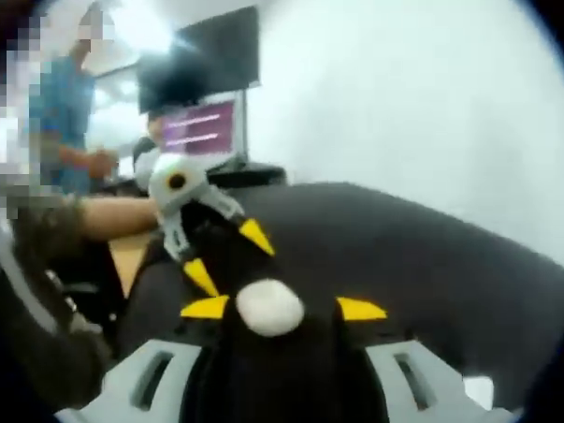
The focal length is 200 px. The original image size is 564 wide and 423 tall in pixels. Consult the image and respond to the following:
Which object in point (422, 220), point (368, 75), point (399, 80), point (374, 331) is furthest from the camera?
point (368, 75)

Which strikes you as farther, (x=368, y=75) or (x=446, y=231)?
(x=368, y=75)

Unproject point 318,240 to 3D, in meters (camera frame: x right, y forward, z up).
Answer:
(0.058, 0.309, -0.047)

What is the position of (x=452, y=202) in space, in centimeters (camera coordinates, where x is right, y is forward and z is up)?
(46.8, 39.4, 2.2)

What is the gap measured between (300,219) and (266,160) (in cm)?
152.2

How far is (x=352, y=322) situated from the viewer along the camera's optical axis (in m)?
0.08

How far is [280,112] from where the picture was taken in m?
1.35

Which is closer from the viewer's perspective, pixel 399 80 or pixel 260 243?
pixel 260 243

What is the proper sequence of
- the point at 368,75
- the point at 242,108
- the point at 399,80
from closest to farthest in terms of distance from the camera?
the point at 399,80 < the point at 368,75 < the point at 242,108

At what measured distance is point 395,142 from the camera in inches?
21.95

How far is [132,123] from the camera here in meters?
1.91

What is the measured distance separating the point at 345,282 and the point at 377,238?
137mm

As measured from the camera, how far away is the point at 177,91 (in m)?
0.62

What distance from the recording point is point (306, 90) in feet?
3.21

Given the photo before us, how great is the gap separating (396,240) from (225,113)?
27.98 inches

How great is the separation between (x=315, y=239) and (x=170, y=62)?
0.90 metres

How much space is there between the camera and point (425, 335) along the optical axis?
11.2 centimetres

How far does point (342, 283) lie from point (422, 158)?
502 mm

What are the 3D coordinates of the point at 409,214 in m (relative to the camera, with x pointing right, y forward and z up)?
(0.305, 0.405, -0.009)

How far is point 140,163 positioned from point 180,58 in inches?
28.27

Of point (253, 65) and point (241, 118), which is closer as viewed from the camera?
point (253, 65)

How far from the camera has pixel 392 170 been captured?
597mm

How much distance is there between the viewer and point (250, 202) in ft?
1.78
